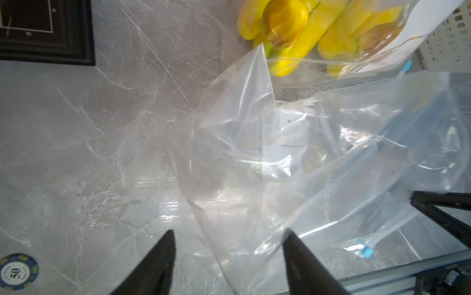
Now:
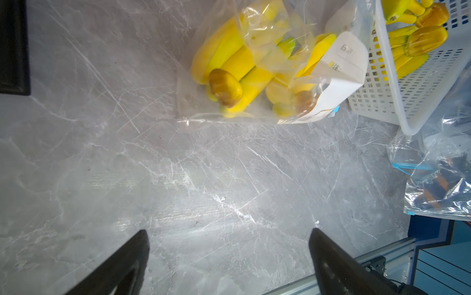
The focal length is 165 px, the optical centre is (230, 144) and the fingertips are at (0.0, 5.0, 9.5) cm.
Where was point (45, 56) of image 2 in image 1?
[106, 28]
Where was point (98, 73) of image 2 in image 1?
[148, 41]
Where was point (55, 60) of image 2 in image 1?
[113, 31]
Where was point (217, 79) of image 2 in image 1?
[277, 5]
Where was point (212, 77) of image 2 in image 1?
[269, 7]
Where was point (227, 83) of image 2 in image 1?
[289, 6]
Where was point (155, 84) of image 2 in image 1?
[200, 49]
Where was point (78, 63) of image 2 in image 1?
[132, 33]
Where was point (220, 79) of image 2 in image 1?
[280, 4]
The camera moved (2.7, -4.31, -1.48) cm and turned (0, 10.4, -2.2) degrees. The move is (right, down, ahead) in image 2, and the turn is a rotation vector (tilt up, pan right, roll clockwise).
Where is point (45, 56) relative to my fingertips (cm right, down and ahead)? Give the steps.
Match in image 1: (106, 28)
Lens distortion: small
Without the rotation = (106, 28) rotated by (0, -10.4, 2.2) degrees = (57, 1)
Shift in y = 1 - 56 = -55 px
Pixels from centre = 1 - 144 = -143 px
Depth = (focal length * move down - pixels from centre * move ahead) / shift = (165 * (-4.31) - (-143) * (-1.48)) / (-55) = (-711.15 - 211.64) / (-55) = -922.79 / (-55) = 16.8 cm
Right of the camera ≈ -18.9 cm
Down from the camera ≈ -8.5 cm
Offset = (right, down, depth) - fingertips = (-18.9, -8.5, 16.8) - (0.0, 5.0, 9.5) = (-18.9, -13.5, 7.3) cm
Between the fingers? no
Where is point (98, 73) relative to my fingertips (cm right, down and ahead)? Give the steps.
Match in image 1: (148, 41)
Lens distortion: small
Without the rotation = (148, 41) rotated by (0, -10.4, 2.2) degrees = (111, 25)
Shift in y = 25 - 73 = -48 px
Pixels from centre = 25 - 144 = -119 px
Depth = (focal length * move down - pixels from centre * move ahead) / shift = (165 * (-4.31) - (-119) * (-1.48)) / (-48) = (-711.15 - 176.12) / (-48) = -887.27 / (-48) = 18.5 cm
Right of the camera ≈ -14.9 cm
Down from the camera ≈ -7.5 cm
Offset = (right, down, depth) - fingertips = (-14.9, -7.5, 18.5) - (0.0, 5.0, 9.5) = (-14.9, -12.5, 9.0) cm
Between the fingers? no
